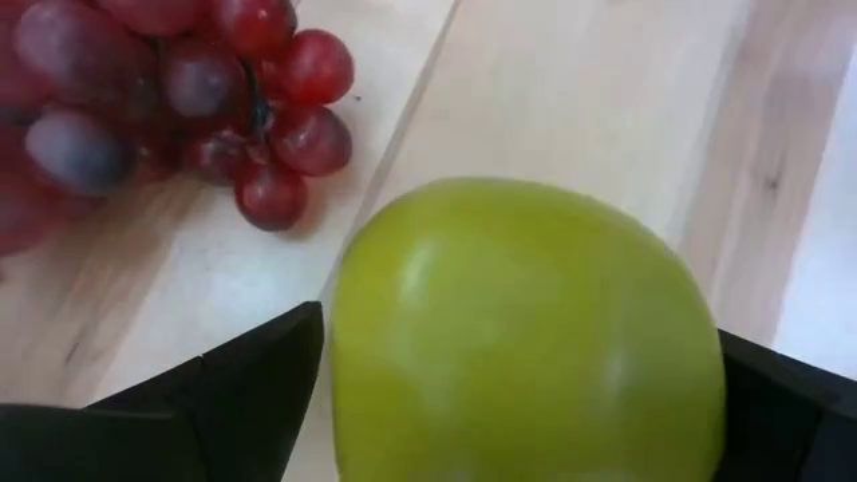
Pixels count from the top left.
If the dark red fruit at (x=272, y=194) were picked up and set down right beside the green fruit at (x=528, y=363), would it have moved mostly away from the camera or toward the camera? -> toward the camera
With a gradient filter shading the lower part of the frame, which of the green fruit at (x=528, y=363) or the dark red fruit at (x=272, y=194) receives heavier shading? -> the green fruit
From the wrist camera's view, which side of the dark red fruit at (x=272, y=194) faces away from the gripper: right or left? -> left
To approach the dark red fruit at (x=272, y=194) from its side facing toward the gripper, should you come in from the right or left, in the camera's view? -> right
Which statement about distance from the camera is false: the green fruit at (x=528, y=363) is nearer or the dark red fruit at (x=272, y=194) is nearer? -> the dark red fruit is nearer
